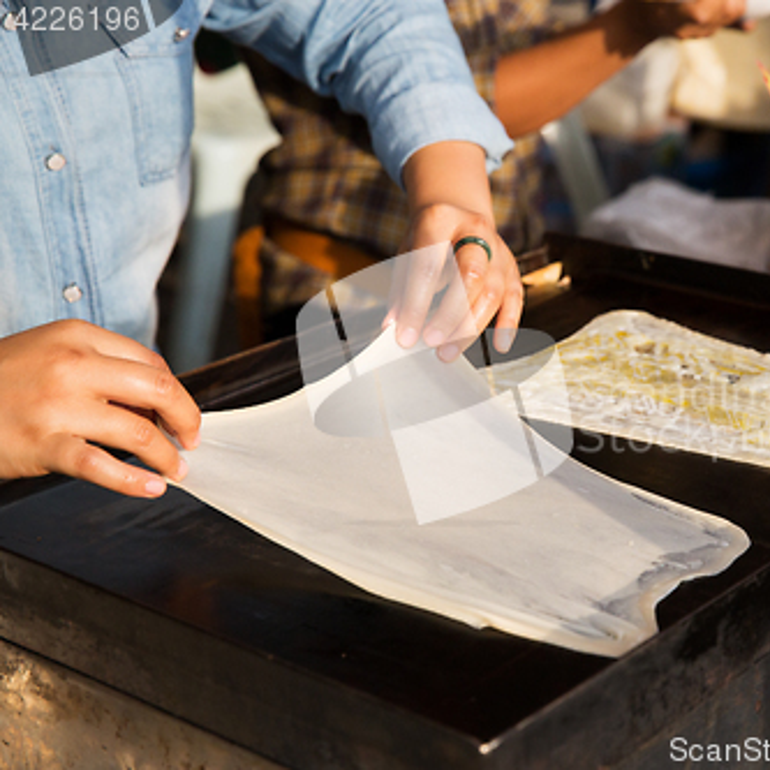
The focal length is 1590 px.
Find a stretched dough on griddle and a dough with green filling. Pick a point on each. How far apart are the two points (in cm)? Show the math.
Stretched dough on griddle: at (463, 558), depth ≈ 100.5 cm
Dough with green filling: at (715, 403), depth ≈ 122.2 cm
Gap across the image ≈ 20.3 cm
Depth gap = 122.2 - 100.5 = 21.7 cm
Total distance = √(gap across the image² + depth gap²) = √(20.3² + 21.7²) = 29.7 cm
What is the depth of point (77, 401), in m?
0.977
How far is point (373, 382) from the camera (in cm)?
116.5
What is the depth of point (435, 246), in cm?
123.3
